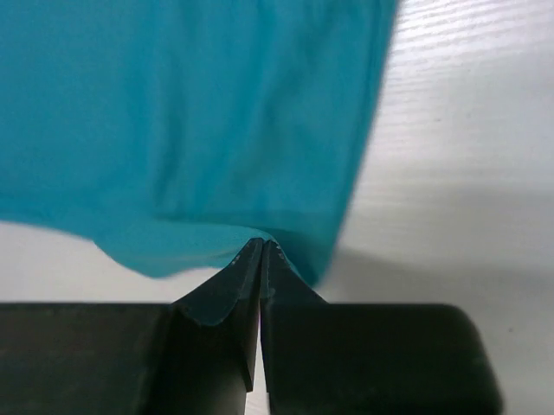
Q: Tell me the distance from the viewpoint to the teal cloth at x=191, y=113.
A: about 20.8 cm
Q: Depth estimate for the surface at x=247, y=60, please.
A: about 18.2 cm
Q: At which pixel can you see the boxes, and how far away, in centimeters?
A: not in view
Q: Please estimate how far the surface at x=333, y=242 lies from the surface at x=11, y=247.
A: about 35.8 cm
